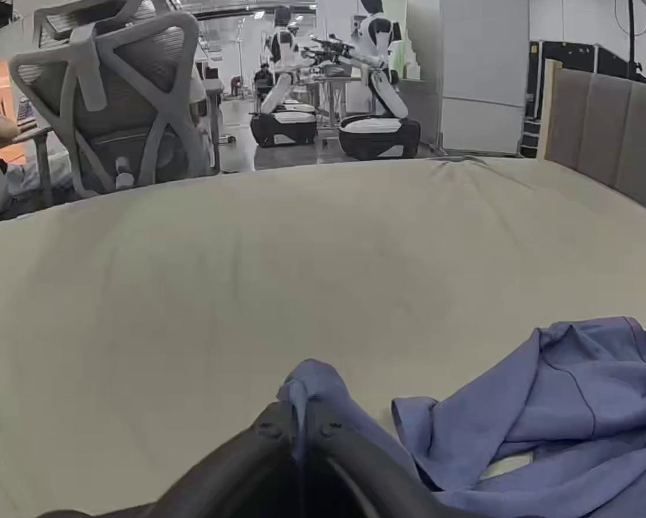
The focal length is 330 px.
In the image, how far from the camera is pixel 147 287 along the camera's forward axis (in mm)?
383

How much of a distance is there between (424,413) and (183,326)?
0.815 ft

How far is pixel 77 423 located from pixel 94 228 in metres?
0.47

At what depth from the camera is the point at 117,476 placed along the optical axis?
0.17 metres

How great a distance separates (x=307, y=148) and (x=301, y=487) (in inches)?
136.24

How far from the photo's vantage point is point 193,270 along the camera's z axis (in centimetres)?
41.8

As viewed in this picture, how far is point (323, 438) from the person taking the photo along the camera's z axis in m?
0.08

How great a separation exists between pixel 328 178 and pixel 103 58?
0.61 meters

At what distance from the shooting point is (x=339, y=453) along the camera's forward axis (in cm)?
7.6

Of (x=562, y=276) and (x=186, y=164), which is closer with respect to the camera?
(x=562, y=276)

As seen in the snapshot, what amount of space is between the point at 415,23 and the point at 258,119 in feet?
6.42

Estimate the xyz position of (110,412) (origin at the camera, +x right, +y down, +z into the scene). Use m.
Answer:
(-0.177, 0.130, 0.222)

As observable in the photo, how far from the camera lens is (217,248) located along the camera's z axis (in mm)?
471

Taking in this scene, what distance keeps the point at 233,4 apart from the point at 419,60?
5233mm

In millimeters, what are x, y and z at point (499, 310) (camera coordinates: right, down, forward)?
(199, 56, 339)

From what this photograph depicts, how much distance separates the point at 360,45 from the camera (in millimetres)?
2403

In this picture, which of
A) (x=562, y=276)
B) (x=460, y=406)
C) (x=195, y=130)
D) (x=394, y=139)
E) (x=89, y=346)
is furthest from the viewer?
(x=394, y=139)

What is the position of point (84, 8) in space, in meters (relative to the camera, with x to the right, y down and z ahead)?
(-0.512, -0.564, 0.463)

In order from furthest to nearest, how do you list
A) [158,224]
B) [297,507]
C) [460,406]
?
[158,224] > [460,406] > [297,507]

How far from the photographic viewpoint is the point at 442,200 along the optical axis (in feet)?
2.07

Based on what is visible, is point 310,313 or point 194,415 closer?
point 194,415

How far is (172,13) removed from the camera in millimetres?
567

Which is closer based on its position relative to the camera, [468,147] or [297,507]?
[297,507]
